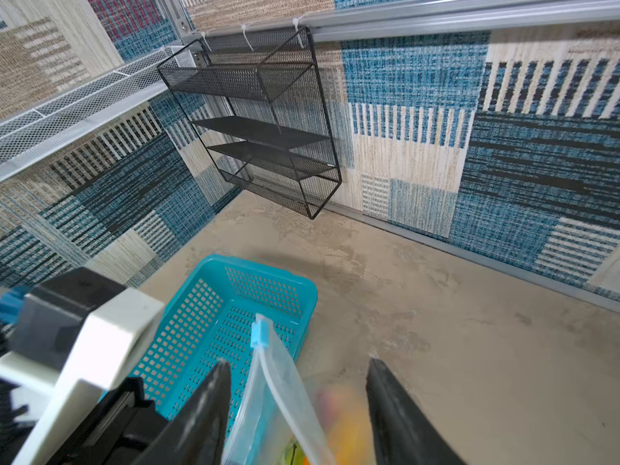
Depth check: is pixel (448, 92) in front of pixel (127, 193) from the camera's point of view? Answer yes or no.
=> Yes.
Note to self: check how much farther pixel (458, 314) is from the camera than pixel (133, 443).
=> ~31.9 cm.
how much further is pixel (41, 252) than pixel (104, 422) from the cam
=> ~40.3 cm.
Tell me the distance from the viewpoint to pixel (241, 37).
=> ~49.0 cm.
